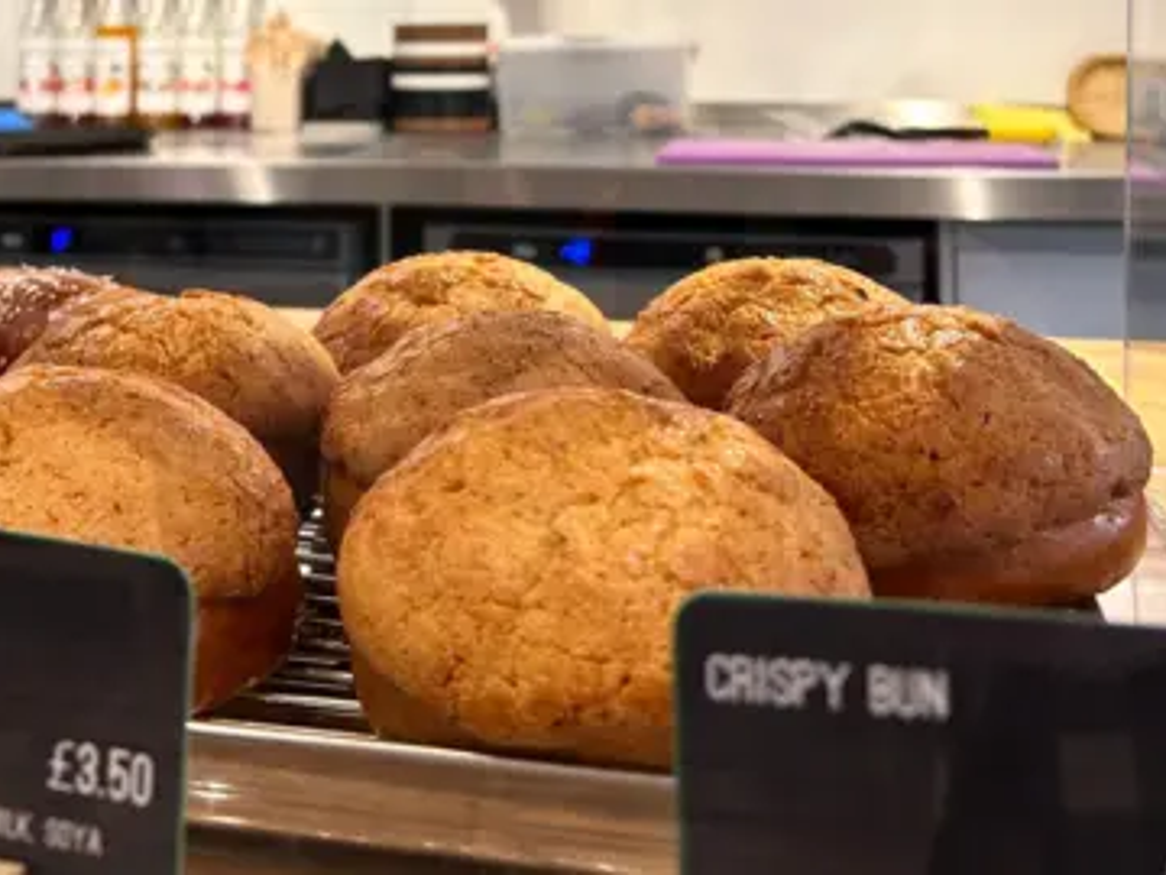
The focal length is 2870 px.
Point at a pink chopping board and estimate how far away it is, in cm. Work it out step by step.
Pixel: (856, 153)
Edges: (659, 153), (1057, 157)
Apparent span = sqrt((1057 - 659)^2 + (157 - 153)^2) = 398 px
True span ≈ 45.4 cm
Distance = focal length * true span / apparent span = 2870 * 45.4 / 398 = 327.4 cm
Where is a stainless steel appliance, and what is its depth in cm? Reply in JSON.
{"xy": [170, 247], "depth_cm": 349.2}
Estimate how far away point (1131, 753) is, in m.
0.827
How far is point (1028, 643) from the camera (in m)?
0.829
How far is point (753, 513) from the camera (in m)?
0.989
